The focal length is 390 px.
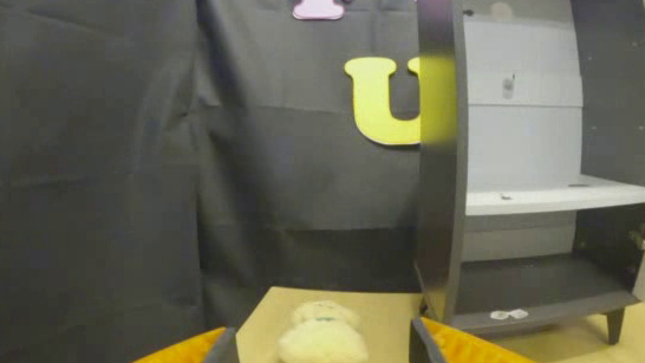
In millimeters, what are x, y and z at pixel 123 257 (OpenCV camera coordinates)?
(-511, 240, 874)

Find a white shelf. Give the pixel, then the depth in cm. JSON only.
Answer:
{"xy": [561, 195], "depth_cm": 51.4}

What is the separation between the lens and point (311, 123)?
1186 mm

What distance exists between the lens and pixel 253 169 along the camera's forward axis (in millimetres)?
1197

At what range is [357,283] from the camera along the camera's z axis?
118.6 cm

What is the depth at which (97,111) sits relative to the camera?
79.5cm

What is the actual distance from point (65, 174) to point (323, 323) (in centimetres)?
64.3

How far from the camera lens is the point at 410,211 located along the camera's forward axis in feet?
3.826

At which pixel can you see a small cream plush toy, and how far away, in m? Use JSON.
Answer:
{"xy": [323, 339], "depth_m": 0.584}

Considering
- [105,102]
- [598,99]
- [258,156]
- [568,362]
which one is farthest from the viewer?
[258,156]

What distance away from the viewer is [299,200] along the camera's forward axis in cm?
119.4

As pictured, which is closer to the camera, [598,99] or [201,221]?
[598,99]

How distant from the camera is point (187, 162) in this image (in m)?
1.147

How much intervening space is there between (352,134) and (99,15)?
84.5 cm

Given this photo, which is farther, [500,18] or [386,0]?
[386,0]

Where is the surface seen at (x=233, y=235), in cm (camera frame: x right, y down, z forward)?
(-28.9, 20.8, 120.8)

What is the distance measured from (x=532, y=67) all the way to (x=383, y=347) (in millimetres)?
734

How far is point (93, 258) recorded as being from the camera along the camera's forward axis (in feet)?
2.562

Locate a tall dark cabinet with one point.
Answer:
[437,91]

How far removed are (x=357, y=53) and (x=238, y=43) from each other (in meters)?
0.414
